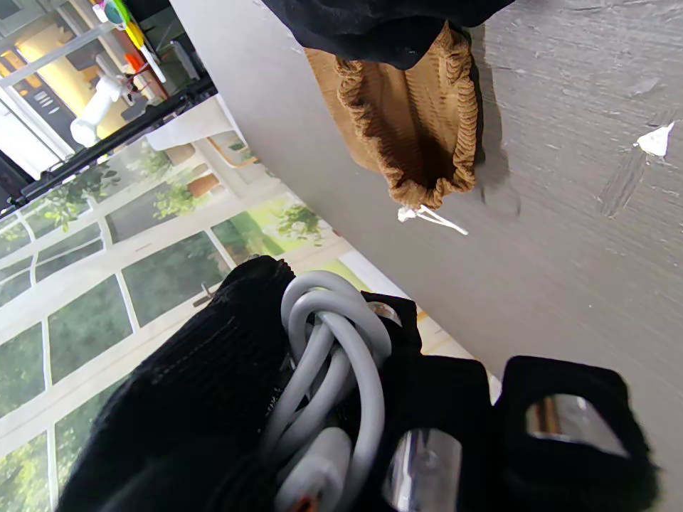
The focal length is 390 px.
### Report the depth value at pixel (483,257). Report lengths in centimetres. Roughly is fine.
36 centimetres.

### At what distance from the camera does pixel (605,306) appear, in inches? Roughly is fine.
10 inches.

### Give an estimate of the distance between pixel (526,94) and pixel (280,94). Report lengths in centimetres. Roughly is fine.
43 centimetres.

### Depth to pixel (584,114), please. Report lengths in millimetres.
196 millimetres.

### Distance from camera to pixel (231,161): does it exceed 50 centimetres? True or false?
True.

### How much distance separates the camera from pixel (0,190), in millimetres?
3272 millimetres.

